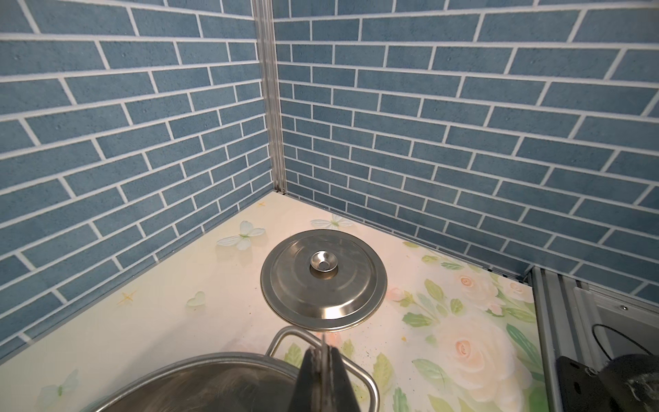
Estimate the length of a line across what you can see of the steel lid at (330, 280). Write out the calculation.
Real size: about 25.5 cm
Opposite edges: (261, 280), (386, 280)
Size in the image = 386 - 261 = 125 px
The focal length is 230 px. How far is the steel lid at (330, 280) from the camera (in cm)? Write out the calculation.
Depth = focal length * real size / size in the image = 230 * 25.5 / 125 = 46.9 cm
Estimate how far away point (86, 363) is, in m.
0.352
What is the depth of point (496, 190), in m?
0.478
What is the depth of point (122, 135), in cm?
40.3
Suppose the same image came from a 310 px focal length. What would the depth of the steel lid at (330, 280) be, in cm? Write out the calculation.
Depth = focal length * real size / size in the image = 310 * 25.5 / 125 = 63.2 cm
